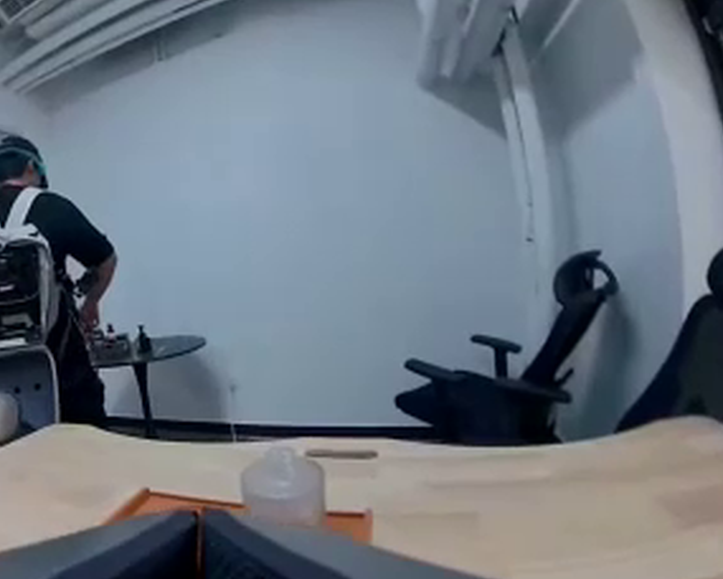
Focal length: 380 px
Q: Depth to the spot at x=298, y=435, please.
1) 4.83 m
2) 2.20 m
A: 2
Q: camera to the jar at x=285, y=488 longer than camera to the spot at x=267, y=156?
1) Yes
2) No
A: 2
Q: depth from camera for the spot at x=6, y=125
1) 1.75 m
2) 1.01 m
A: 1
Q: I need to know: is the spot at x=374, y=496 nearer the camera than the spot at x=191, y=44 is?
1) No
2) Yes
A: 2
Q: Range to the spot at x=150, y=336?
1) 2.18 m
2) 4.74 m
A: 1
Q: How far is the spot at x=135, y=245 from me, looking through this camera?
1) 3.27 m
2) 2.15 m
A: 2
